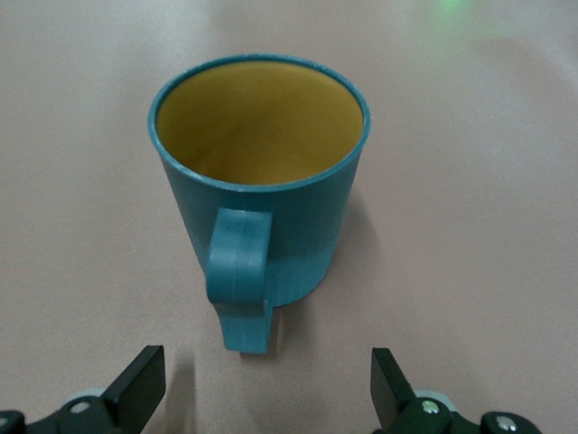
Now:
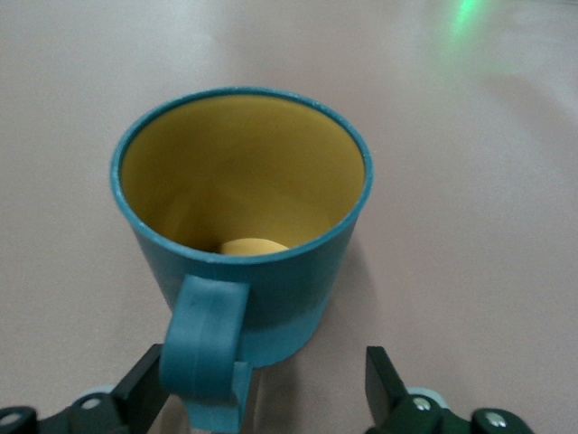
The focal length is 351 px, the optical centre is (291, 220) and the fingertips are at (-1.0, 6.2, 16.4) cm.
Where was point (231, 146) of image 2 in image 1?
[243, 108]
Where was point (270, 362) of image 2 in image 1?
[288, 300]
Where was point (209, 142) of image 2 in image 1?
[224, 105]
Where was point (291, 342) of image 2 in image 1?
[306, 281]
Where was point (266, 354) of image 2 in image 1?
[285, 291]
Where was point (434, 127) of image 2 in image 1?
[428, 92]
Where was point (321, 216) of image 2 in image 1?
[325, 165]
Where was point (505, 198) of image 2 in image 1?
[496, 154]
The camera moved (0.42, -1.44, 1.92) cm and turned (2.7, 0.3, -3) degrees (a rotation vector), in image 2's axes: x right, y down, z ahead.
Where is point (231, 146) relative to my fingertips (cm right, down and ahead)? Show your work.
Same point in image 1: (243, 108)
Lens distortion: small
With the camera's turn undone = (243, 108) rotated by (-2.7, -0.3, 3) degrees = (247, 124)
Parallax in y = 124 - 146 = -22 px
Pixels from centre = 124 - 220 = -96 px
Depth = (focal length * move down - pixels from centre * move ahead) / parallax = (351 * (-1.44) - (-96) * 1.92) / (-22) = (-505.44 - (-184.32)) / (-22) = -321.12 / (-22) = 14.6 cm
Right of the camera = (x - centre x) * depth / focal length = (231 - 291) * 14.6 / 351 = -2.5 cm
Down from the camera = (y - centre y) * depth / focal length = (146 - 220) * 14.6 / 351 = -3.1 cm
From the fingertips = (right, down, depth) - fingertips = (-2.5, -3.1, 14.6) - (-1.0, 6.2, 16.4) = (-1.5, -9.3, -1.8) cm
Would closing now pinch that exact spot? no
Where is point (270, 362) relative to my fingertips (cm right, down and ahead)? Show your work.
Same point in image 1: (288, 300)
Lens distortion: small
With the camera's turn undone = (288, 300) rotated by (-2.7, -0.3, 3) degrees = (281, 317)
Parallax in y = 317 - 362 = -45 px
Pixels from centre = 317 - 220 = 97 px
Depth = (focal length * move down - pixels from centre * move ahead) / parallax = (351 * (-1.44) - 97 * 1.92) / (-45) = (-505.44 - 186.24) / (-45) = -691.68 / (-45) = 15.4 cm
Right of the camera = (x - centre x) * depth / focal length = (270 - 291) * 15.4 / 351 = -0.9 cm
Down from the camera = (y - centre y) * depth / focal length = (362 - 220) * 15.4 / 351 = 6.2 cm
From the fingertips = (right, down, depth) - fingertips = (-0.9, 6.2, 15.4) - (-1.0, 6.2, 16.4) = (0.1, 0.0, -1.0) cm
Would closing now pinch that exact spot? yes
